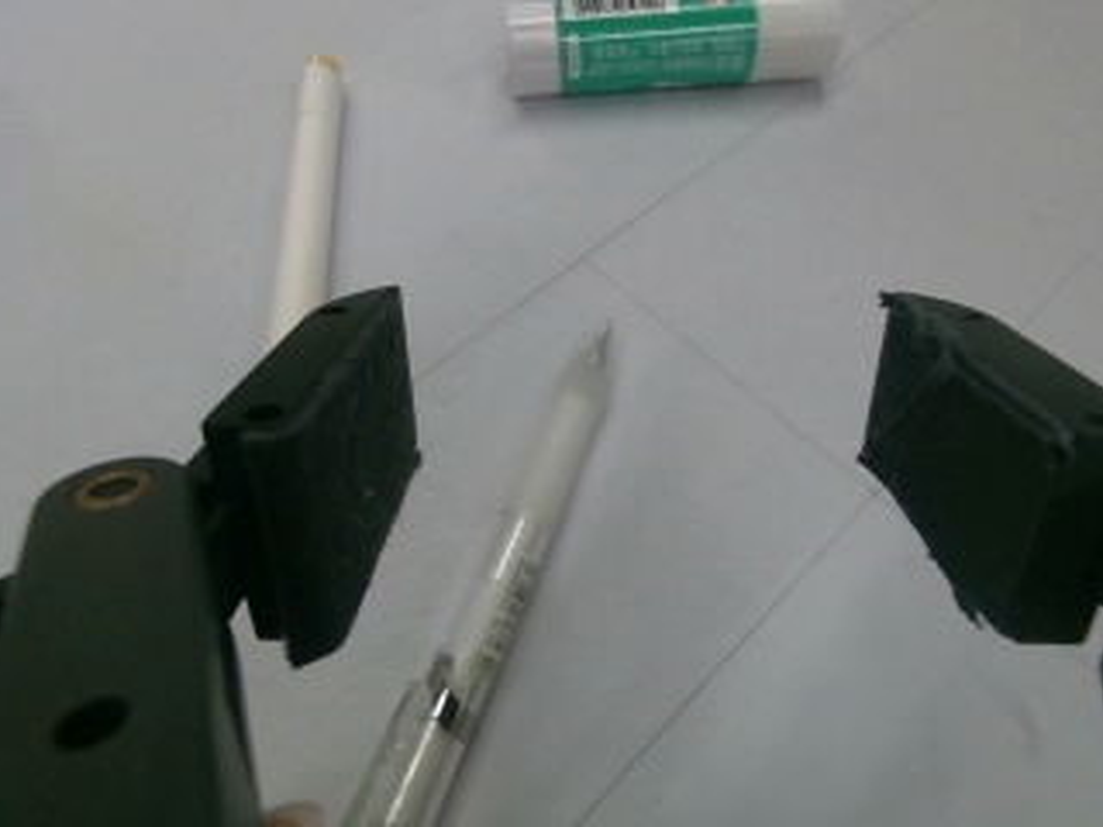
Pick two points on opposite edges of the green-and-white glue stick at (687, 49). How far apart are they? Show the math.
True size ≈ 9.7 cm
Endpoints: (504, 49), (839, 49)
Apparent size = 839 − 504 = 335 px
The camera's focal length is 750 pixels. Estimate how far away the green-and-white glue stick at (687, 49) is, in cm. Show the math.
Distance = focal length × true size / apparent size = 750 × 9.7 / 335 = 21.7 cm
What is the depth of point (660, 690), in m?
0.144
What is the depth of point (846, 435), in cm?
17.1
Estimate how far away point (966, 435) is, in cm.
8.8
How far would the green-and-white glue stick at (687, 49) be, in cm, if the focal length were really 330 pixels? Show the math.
Distance = focal length × true size / apparent size = 330 × 9.7 / 335 = 9.6 cm
